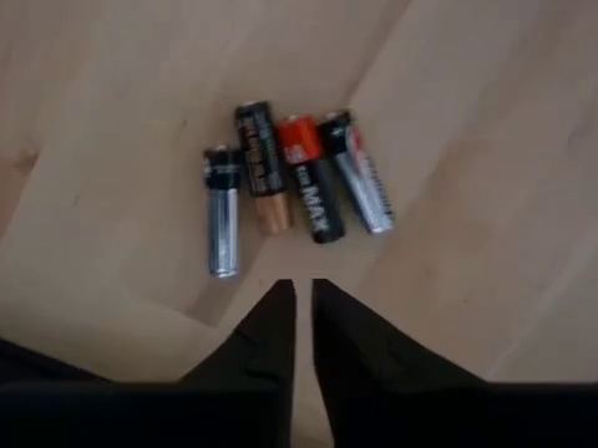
<question>what depth is the battery near (x=299, y=137) at</question>
<answer>Maybe 15.4 cm.</answer>
<question>Does the hand's line of travel pass the battery near (x=299, y=137) at a distance of 1.7 cm or less? Yes or no?</question>
<answer>No.</answer>
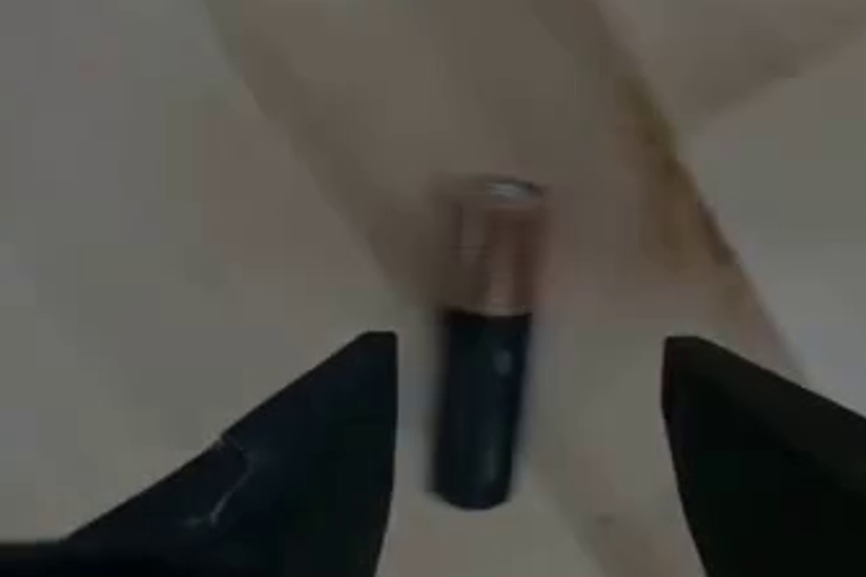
<question>what depth is the black-and-copper battery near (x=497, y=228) at</question>
<answer>Maybe 12.2 cm.</answer>
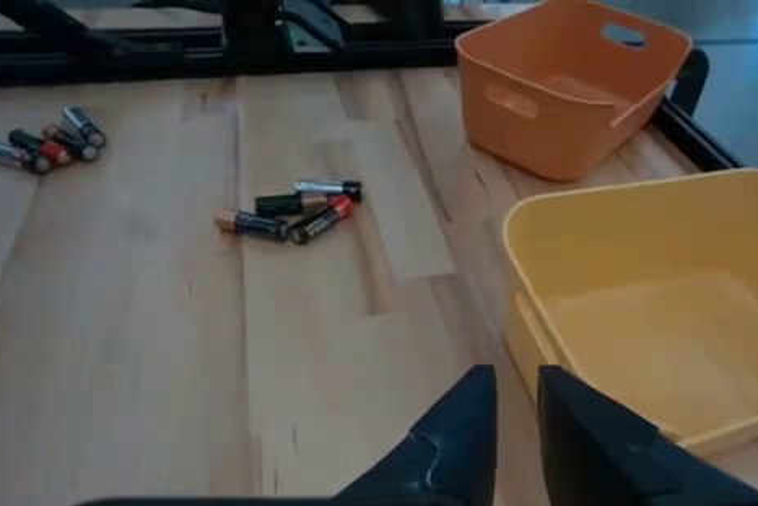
<question>what depth is the yellow bin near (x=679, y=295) at</question>
<answer>Maybe 35.2 cm.</answer>
